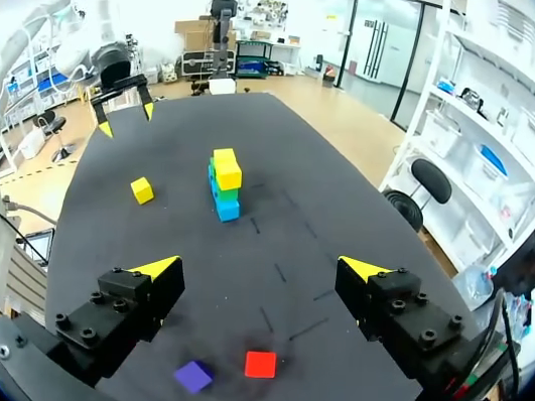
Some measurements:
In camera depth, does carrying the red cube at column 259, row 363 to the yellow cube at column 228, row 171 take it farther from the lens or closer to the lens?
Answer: Farther
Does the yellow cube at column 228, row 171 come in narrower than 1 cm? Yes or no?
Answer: No
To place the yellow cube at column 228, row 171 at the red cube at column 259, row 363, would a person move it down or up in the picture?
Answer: Down
